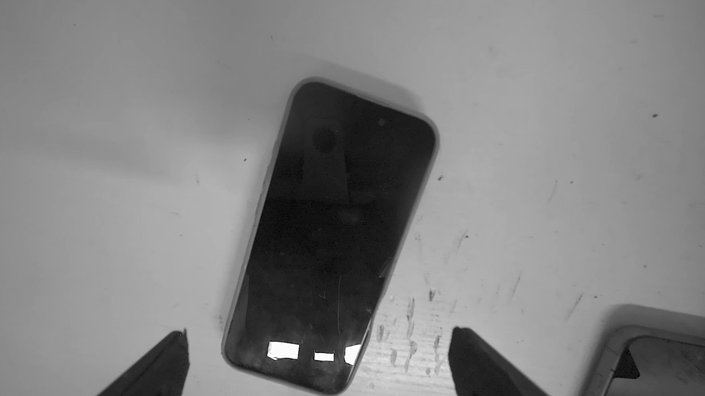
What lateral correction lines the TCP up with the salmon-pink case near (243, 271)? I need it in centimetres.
3.9 left
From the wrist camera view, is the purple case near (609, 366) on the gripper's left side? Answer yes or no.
No.
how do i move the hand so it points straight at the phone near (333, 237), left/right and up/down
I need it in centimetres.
0.7 right, 0.6 up
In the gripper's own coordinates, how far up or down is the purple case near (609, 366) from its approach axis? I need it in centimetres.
6.0 down
